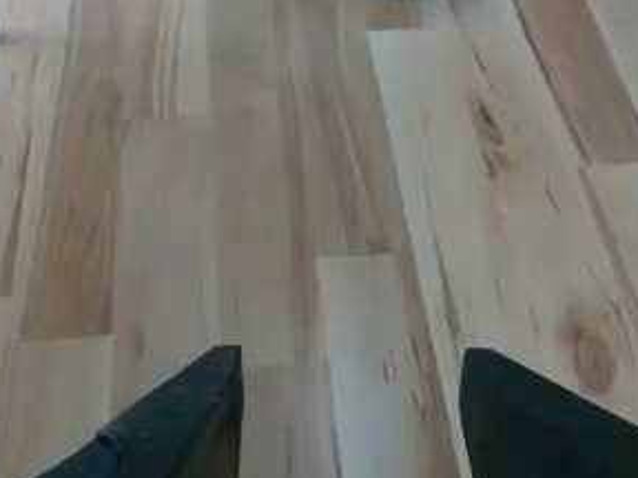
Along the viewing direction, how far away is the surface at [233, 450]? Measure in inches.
Approximately 3.6in.
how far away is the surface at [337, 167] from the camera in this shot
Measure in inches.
Depth: 13.6in.
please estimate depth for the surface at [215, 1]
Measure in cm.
About 40.5cm from the camera.
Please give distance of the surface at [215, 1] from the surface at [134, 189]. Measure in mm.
I get 136mm.
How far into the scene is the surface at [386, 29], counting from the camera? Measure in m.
I'd say 0.399m.
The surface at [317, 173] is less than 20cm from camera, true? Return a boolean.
false
